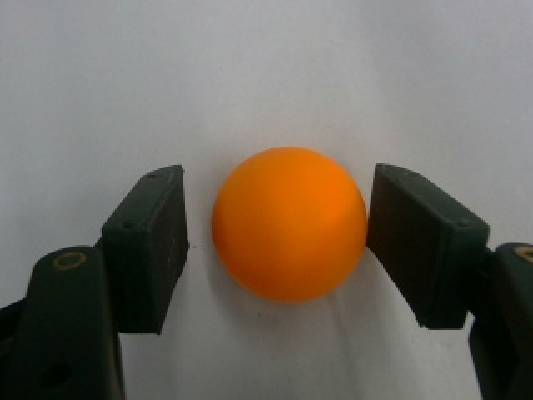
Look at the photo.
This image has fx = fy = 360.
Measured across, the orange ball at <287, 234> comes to 3.8 cm.
